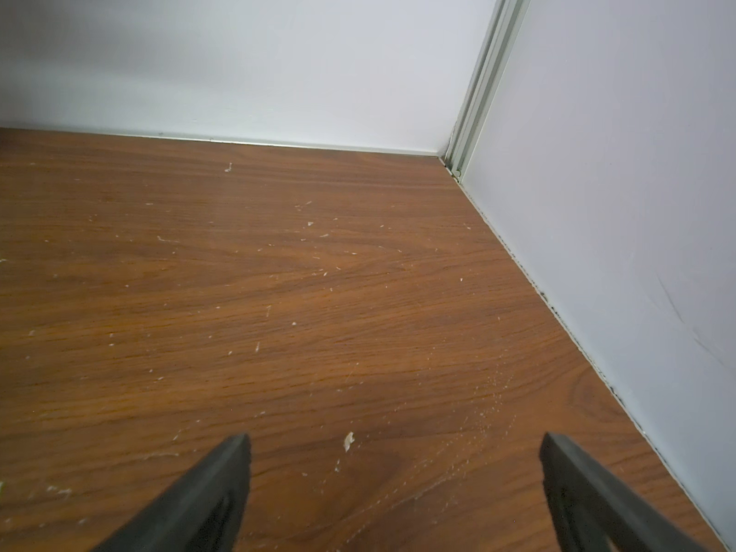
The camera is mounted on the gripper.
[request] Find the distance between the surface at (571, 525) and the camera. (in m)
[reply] roughly 0.084 metres
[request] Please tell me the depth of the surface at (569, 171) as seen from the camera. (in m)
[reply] roughly 0.321 metres
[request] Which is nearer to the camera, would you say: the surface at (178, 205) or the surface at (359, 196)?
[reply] the surface at (178, 205)
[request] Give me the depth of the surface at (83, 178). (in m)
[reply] roughly 0.320 metres
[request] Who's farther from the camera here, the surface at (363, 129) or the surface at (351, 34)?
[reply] the surface at (363, 129)
